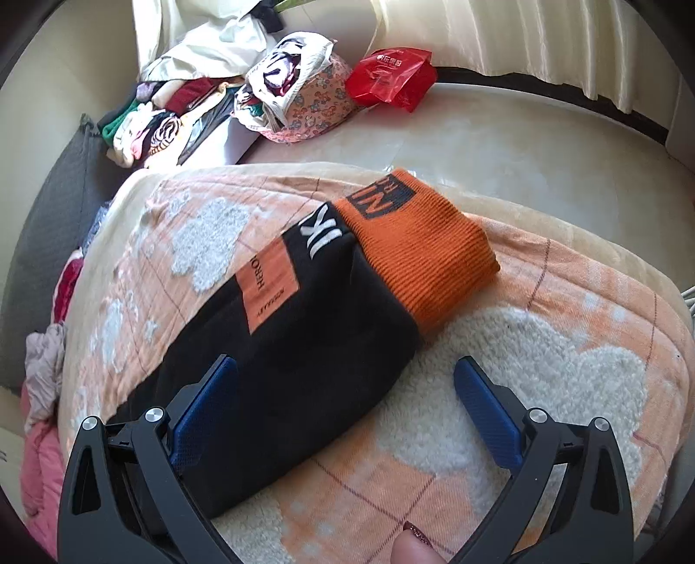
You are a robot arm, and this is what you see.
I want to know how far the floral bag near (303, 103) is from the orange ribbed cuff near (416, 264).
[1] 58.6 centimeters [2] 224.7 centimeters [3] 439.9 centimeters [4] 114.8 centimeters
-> [4]
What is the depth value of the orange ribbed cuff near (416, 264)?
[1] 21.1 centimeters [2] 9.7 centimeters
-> [2]
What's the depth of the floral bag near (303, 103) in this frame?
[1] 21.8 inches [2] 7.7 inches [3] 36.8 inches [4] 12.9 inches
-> [3]
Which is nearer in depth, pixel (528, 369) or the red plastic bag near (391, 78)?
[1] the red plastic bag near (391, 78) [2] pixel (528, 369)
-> [2]
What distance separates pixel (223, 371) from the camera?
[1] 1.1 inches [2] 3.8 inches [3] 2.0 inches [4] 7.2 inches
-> [2]
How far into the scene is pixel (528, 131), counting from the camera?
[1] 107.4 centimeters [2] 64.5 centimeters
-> [2]
